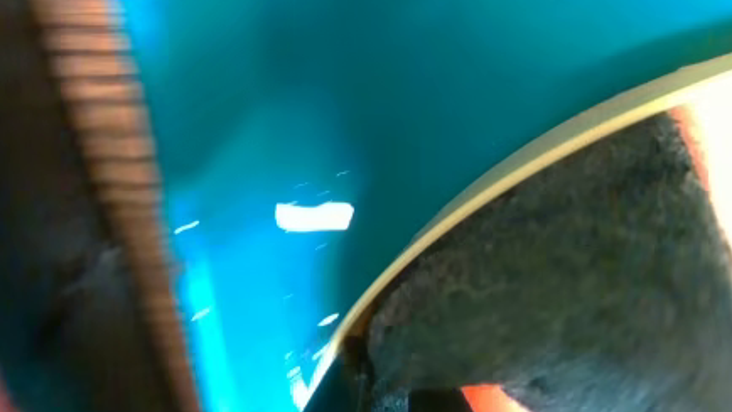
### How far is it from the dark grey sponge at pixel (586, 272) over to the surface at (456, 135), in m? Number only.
0.035

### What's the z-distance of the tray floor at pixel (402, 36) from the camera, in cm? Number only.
8.7

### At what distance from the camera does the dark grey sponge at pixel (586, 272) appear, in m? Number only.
0.099

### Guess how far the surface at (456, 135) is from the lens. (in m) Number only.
0.095

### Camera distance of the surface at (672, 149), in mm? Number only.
93

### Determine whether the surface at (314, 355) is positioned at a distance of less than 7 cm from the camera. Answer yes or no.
No

